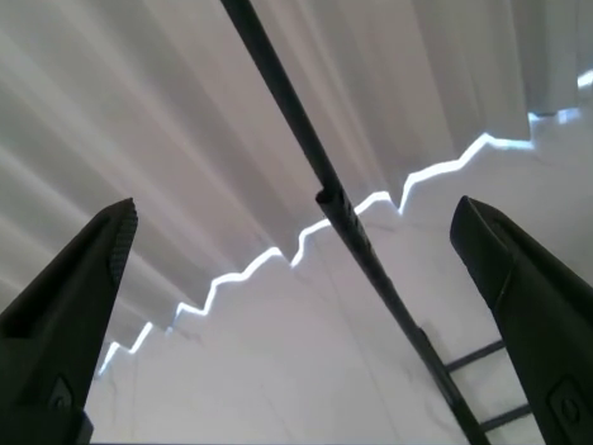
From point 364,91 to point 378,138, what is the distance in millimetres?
158

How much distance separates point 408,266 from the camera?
1.217 metres

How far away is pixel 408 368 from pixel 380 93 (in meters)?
0.742

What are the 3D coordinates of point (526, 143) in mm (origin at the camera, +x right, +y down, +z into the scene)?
(693, -238, 1300)

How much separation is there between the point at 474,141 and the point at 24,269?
1.467 m

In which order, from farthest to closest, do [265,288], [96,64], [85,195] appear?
1. [265,288]
2. [85,195]
3. [96,64]

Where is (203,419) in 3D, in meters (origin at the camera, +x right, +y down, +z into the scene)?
(-0.275, 0.580, 1.185)

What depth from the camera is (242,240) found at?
1.382 metres

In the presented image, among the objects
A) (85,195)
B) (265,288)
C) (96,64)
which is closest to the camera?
(96,64)

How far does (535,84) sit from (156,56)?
1059 mm

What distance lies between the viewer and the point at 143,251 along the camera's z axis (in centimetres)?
128.6

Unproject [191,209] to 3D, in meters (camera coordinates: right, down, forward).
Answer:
(-0.327, -0.039, 1.257)

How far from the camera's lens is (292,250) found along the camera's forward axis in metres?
1.416

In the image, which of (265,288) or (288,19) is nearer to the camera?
(288,19)

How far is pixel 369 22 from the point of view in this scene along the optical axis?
1045mm

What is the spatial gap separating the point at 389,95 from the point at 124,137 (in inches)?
29.36

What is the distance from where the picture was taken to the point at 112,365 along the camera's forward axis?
1.481 meters

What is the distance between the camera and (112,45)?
2.971 ft

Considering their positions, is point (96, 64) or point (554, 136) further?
point (554, 136)

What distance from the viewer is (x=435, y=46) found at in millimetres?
1131

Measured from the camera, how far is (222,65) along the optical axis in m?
1.022

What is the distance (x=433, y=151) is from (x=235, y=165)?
2.123 feet

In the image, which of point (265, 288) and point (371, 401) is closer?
point (371, 401)
